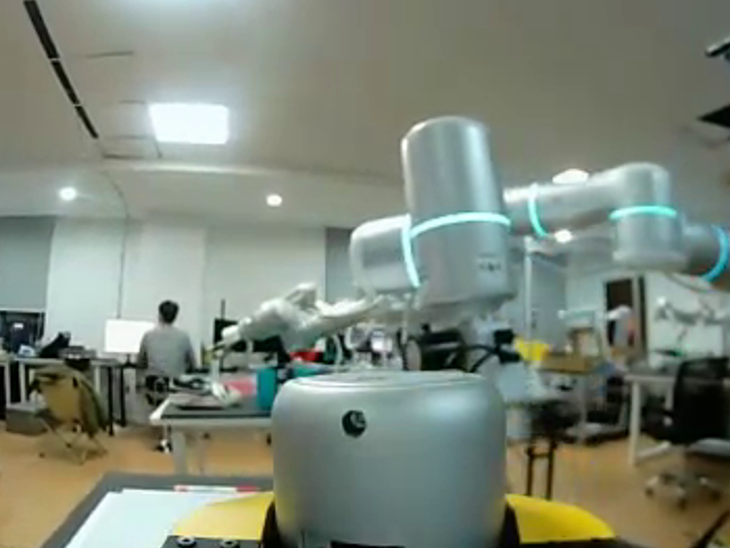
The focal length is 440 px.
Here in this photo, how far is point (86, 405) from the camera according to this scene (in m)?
2.871

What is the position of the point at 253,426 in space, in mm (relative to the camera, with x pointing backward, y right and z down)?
(-1419, -389, 514)

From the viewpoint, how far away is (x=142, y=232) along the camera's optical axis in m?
4.563

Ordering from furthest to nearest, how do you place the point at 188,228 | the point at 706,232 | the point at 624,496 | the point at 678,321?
the point at 188,228 > the point at 678,321 > the point at 624,496 > the point at 706,232

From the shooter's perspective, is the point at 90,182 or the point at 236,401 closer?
the point at 236,401

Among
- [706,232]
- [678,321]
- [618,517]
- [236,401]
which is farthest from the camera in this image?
[678,321]

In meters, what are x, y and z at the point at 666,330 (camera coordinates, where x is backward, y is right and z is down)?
(-3.077, 2.526, 0.434)

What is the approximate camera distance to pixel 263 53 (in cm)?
234.3

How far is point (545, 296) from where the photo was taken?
4.969 m

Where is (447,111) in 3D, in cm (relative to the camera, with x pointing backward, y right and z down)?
(-300.2, 57.3, -118.2)

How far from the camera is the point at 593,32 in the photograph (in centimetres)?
191.2

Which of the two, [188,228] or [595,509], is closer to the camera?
[595,509]

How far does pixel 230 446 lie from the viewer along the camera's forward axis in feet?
11.411

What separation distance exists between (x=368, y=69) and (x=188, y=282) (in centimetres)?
311.3

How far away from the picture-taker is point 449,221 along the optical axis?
39.6cm

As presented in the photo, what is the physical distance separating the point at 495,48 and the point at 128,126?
2.707 m

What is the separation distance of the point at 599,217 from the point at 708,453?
3.211 metres

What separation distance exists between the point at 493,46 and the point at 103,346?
15.102ft

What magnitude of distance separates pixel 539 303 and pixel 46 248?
233.43 inches

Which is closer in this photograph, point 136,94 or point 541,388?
point 541,388

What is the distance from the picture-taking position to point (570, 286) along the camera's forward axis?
16.678 ft

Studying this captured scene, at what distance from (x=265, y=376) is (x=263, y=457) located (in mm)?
1973

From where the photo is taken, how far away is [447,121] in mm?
417
